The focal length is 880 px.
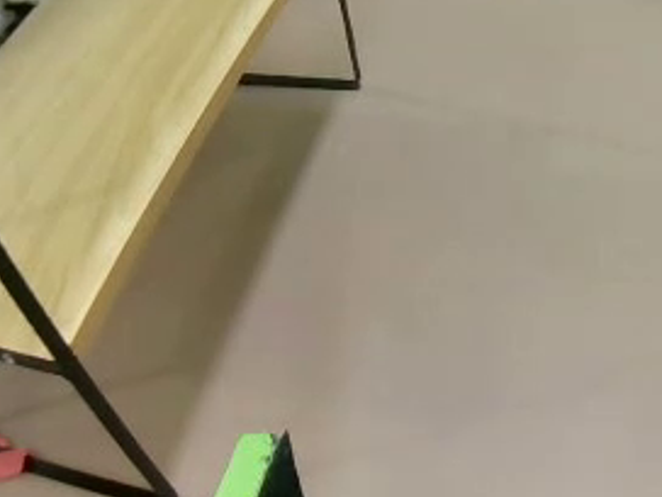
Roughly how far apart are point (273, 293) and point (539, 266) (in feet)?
0.614

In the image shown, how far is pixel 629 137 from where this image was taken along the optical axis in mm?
659

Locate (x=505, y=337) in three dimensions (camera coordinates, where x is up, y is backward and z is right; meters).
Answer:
(-0.059, -0.565, 0.112)

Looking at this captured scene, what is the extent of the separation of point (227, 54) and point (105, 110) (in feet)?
0.278

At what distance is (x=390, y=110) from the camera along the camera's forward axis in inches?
29.01

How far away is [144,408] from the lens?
0.586m

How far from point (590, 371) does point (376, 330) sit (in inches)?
5.70

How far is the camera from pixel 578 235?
60.7cm

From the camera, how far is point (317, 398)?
0.564 meters

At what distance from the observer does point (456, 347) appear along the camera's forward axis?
1.863 feet

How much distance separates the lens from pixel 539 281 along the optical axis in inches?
23.17

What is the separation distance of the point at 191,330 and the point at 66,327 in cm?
19.9

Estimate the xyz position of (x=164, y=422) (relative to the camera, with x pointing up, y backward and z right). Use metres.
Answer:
(-0.115, -0.575, -0.112)

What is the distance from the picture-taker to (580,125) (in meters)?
0.681

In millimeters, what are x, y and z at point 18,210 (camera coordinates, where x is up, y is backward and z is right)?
(19, -491, -182)

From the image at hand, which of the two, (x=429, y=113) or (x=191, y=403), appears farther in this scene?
(x=429, y=113)

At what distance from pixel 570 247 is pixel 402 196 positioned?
0.447 ft

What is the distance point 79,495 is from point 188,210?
252 mm

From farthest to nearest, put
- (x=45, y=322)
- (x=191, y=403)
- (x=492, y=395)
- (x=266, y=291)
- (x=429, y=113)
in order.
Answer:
(x=429, y=113)
(x=266, y=291)
(x=191, y=403)
(x=492, y=395)
(x=45, y=322)

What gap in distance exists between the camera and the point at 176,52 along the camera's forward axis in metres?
0.563

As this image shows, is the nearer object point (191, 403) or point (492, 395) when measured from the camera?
point (492, 395)

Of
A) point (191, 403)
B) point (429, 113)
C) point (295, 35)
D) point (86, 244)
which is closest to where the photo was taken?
point (86, 244)

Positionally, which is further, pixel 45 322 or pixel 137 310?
pixel 137 310
